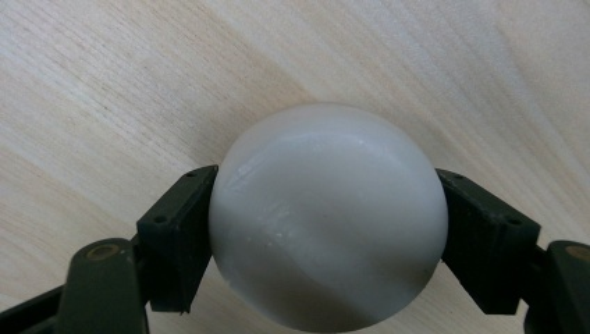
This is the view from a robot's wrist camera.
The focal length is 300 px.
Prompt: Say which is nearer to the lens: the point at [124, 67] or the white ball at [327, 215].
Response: the white ball at [327, 215]

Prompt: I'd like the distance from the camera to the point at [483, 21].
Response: approximately 9.6 cm

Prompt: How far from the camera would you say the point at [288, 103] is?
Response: approximately 10.4 cm

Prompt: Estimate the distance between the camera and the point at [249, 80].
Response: approximately 10.1 cm

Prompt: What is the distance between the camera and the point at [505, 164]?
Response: approximately 11.1 cm

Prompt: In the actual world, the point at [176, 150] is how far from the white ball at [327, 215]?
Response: approximately 6.5 cm

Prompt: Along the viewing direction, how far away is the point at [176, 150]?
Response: approximately 10.9 cm

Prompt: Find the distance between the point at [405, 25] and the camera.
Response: approximately 9.6 cm

